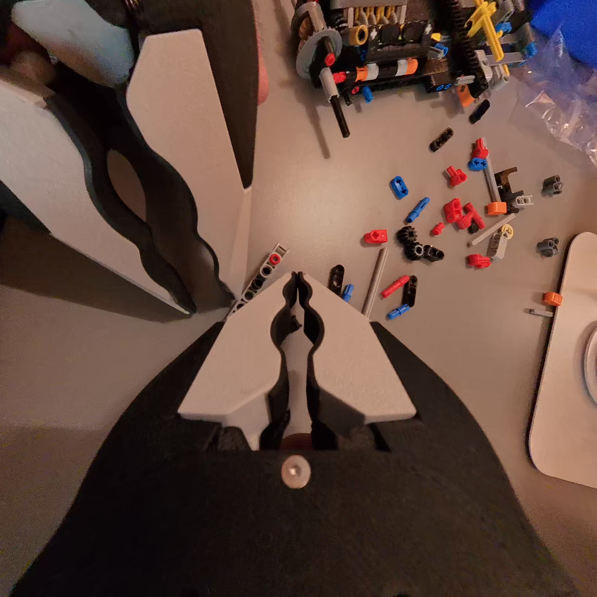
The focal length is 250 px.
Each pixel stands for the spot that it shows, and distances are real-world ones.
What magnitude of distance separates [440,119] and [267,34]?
139 millimetres

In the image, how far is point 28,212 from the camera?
7.9 centimetres

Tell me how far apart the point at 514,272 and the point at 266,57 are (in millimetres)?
250

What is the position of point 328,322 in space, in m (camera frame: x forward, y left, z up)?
(0.095, -0.011, -0.009)

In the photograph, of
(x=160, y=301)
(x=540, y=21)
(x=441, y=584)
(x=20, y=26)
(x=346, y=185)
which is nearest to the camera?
(x=441, y=584)

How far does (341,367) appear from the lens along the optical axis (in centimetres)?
7.6

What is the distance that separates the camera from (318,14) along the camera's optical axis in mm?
140

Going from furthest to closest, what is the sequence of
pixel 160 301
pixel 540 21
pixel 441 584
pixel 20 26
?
pixel 540 21, pixel 160 301, pixel 20 26, pixel 441 584

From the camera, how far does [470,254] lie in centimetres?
20.2

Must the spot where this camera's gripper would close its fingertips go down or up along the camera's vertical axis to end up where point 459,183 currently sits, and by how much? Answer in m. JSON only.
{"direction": "up", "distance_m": 0.074}

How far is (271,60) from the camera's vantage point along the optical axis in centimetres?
15.8

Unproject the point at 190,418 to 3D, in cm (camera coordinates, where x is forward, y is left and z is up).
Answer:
(6.3, 2.7, -3.0)

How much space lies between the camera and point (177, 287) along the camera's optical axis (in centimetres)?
12.0

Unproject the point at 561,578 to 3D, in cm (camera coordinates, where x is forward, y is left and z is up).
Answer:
(4.1, -4.3, -4.6)

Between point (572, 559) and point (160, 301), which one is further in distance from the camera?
point (572, 559)

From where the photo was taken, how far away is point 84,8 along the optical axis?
64 millimetres

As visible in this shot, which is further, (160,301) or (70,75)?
(160,301)

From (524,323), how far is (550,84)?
0.22 m

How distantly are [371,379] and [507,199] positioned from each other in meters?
0.23

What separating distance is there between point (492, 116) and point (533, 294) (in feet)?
0.52

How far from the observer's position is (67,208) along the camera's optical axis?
0.08 metres

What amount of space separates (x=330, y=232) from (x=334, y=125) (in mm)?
73

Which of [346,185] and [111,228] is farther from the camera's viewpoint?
[346,185]

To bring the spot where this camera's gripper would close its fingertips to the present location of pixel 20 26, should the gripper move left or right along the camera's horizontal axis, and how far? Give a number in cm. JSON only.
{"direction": "left", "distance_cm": 7.3}

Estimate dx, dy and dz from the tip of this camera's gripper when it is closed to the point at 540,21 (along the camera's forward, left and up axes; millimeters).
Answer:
(70, -214, 231)

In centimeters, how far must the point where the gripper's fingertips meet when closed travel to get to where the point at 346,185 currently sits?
7.3

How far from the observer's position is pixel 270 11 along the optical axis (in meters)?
0.16
